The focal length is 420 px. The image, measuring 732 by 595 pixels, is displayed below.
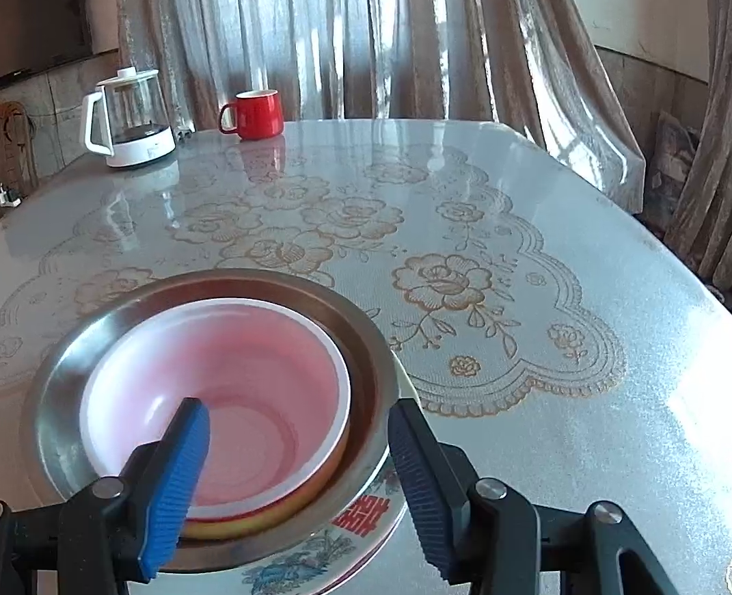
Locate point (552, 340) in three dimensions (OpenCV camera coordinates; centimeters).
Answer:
(14.7, 3.3, 30.6)

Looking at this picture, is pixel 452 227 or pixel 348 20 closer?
pixel 452 227

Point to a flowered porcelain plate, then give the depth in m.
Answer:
(301, 576), 0.133 m

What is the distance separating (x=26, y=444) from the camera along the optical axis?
0.129m

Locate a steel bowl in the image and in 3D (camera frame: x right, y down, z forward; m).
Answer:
(61, 412), at (-0.140, 0.056, 0.154)

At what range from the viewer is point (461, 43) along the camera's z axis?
1.541 m

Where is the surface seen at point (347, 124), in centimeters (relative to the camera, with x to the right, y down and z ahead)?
(-2.9, -34.5, 79.5)

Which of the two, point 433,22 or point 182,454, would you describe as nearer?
point 182,454

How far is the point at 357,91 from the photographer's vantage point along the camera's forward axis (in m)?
1.753

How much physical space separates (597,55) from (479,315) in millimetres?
1861

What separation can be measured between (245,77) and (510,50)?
117.0 centimetres

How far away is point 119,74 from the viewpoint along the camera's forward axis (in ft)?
1.840

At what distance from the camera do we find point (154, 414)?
0.597 ft

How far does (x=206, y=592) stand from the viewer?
12.2 cm

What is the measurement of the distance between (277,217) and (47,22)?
6.838ft

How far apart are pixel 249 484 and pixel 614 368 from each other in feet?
0.881

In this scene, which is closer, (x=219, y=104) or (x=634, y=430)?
(x=634, y=430)

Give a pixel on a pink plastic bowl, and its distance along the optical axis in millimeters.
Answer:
(219, 399), 210 millimeters

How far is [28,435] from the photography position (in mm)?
133

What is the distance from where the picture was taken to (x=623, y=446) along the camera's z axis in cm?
22.4
